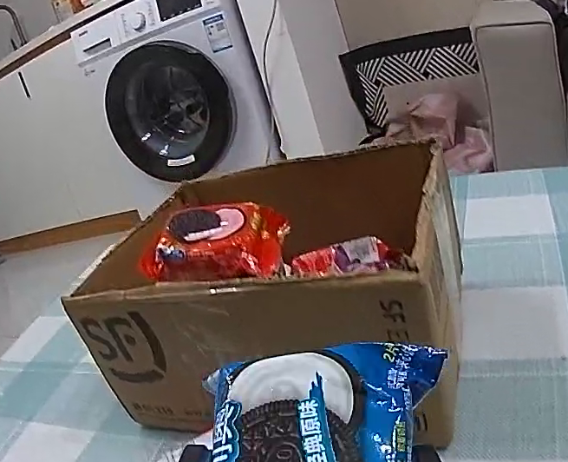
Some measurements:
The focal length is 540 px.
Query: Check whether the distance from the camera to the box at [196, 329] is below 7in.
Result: No
